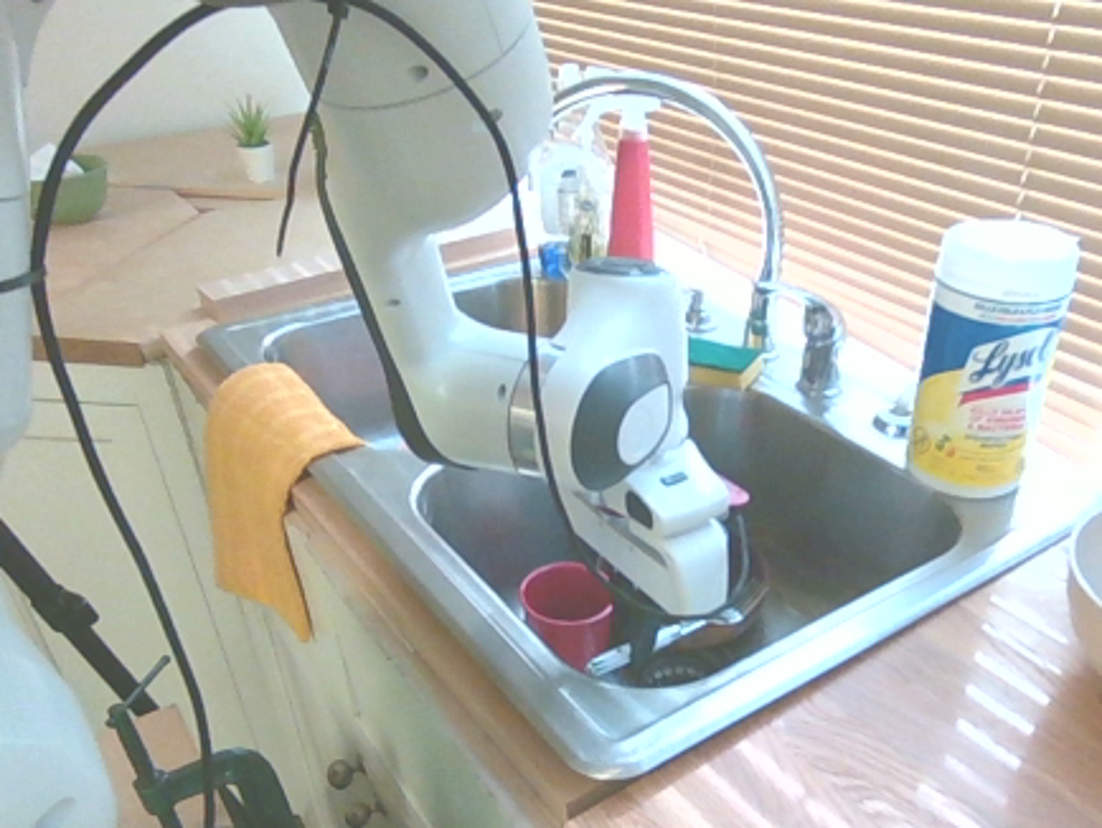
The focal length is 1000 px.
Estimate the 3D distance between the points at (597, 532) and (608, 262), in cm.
23.6
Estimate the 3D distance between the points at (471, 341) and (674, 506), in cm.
18.0
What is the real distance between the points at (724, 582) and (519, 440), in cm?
20.4
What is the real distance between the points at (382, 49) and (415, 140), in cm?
4.2
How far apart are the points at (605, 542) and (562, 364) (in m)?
0.225
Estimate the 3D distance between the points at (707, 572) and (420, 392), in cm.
24.0
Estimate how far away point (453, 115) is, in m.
0.436
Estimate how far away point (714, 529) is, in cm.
73.4
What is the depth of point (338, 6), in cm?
39.2
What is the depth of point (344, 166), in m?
0.483
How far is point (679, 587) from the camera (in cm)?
73.0
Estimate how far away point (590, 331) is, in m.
0.639
